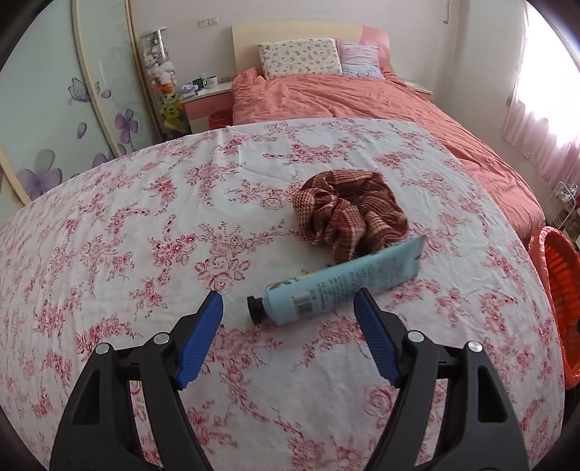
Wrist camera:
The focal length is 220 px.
The camera sees point (424,100) at a depth of 127.0 cm.
The z-distance from the camera to the floral tablecloth near (127,235) is 17.5 cm.
From the viewpoint, the nightstand near (206,98) is farther than the light blue tube near (340,286) by approximately 130.4 cm.
Looking at point (397,242) and point (401,171), the camera sits closer to point (397,242).
